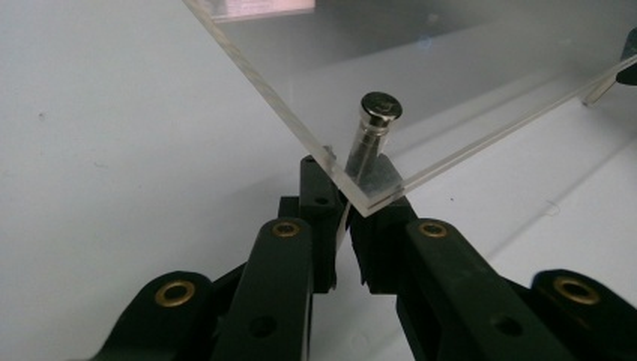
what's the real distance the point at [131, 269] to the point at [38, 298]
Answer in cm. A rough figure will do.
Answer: roughly 2 centimeters
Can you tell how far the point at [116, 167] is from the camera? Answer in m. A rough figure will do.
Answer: roughly 0.11 meters
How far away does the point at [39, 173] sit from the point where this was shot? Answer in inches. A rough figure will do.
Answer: roughly 4 inches
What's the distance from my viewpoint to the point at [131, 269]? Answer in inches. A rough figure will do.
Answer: roughly 4 inches
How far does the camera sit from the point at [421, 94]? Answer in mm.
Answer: roughly 176 millimeters
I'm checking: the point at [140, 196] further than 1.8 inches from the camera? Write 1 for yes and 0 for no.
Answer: 1
